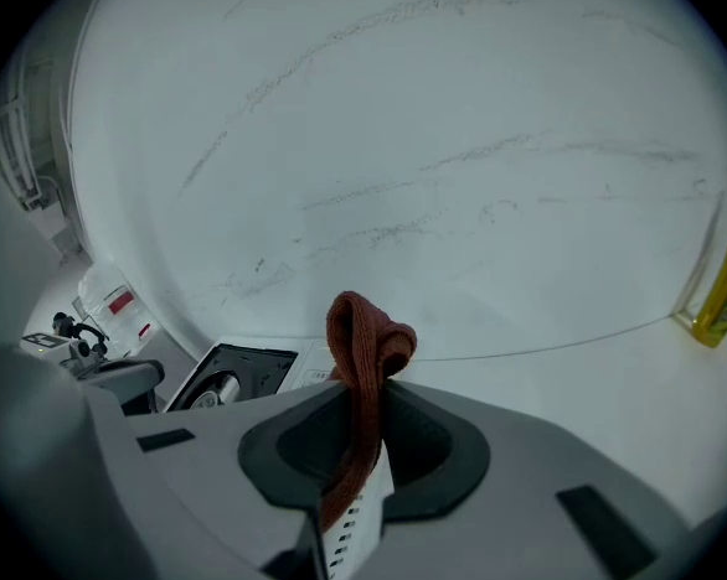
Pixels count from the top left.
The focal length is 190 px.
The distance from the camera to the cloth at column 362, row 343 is 3.9 inches.
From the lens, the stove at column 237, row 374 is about 7.9 inches away.
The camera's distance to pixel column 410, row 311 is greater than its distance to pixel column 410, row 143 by 3.2 inches.
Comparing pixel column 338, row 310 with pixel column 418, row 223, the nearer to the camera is pixel column 338, row 310.
